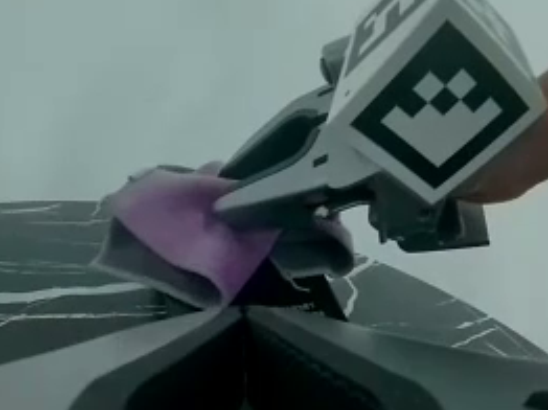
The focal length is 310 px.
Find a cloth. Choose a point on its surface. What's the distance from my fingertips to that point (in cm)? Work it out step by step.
Where the fingertips would meet: pixel (267, 305), depth ~ 11.0 cm
Cloth: pixel (168, 243), depth ~ 21.0 cm
Forward = object depth - fingertip depth = 21.0 - 11.0 = 10.0 cm
Right of the fingertips ~ -6.1 cm
Down from the fingertips ~ 0.4 cm
Straight-line distance = sqrt(forward**2 + right**2 + down**2) = sqrt(10.0**2 + (-6.1)**2 + 0.4**2) = 11.7 cm
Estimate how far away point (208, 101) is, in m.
0.68
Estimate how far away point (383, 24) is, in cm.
12.5
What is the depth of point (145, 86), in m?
0.68
